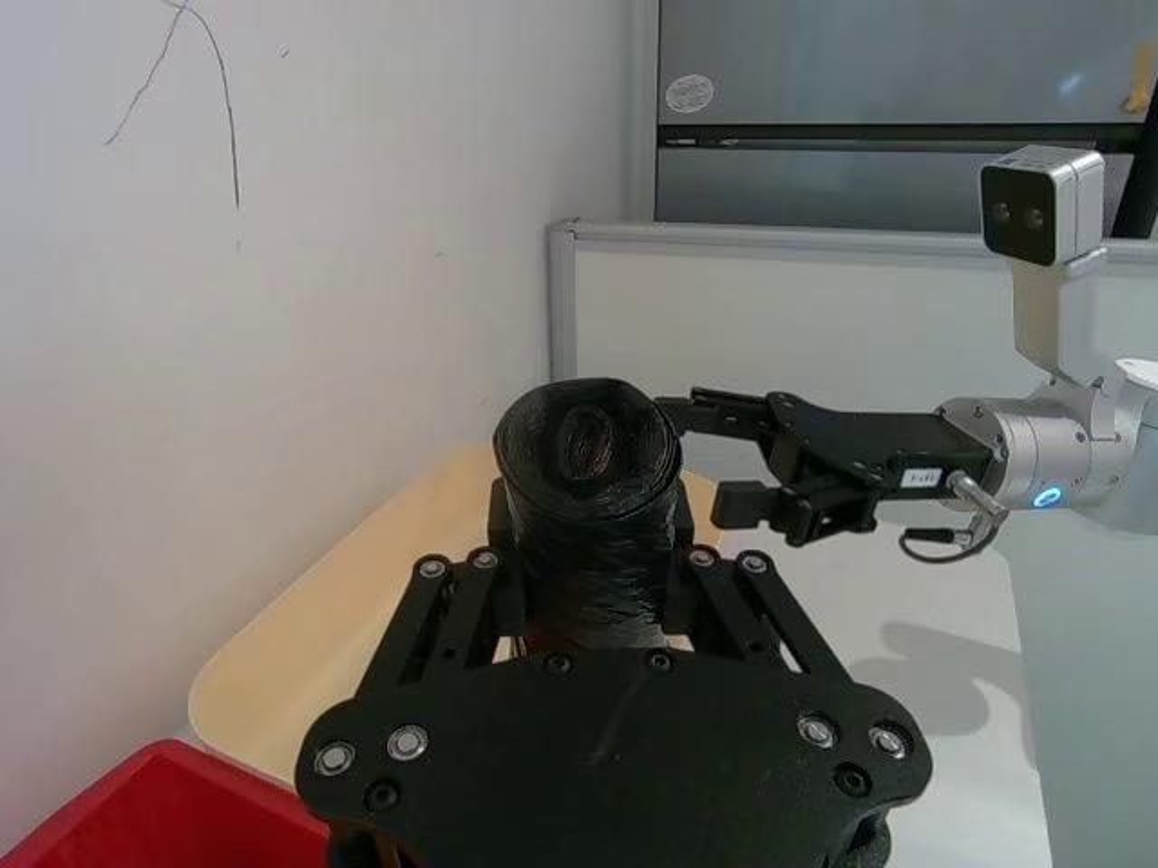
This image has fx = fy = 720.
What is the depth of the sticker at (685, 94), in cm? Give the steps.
Physical size ≈ 6.1 cm
Endpoints: (666, 94), (713, 94)
Size in pixels = 713 − 666 = 47 px
Depth = focal length × physical size ÷ size in pixels = 720 × 6.1 ÷ 47 = 93.4 cm
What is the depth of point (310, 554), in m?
0.549
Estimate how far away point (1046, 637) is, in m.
0.770
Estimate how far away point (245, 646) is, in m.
0.421
